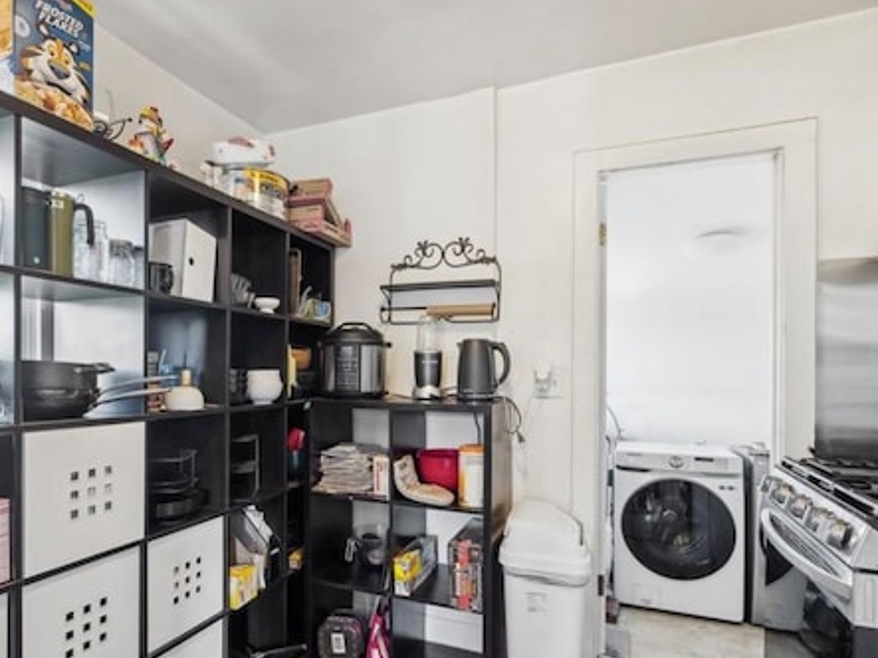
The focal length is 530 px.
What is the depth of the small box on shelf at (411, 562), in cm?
219.8
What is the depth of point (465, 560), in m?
2.08
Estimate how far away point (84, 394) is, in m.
1.37
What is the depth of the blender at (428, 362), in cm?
225.2
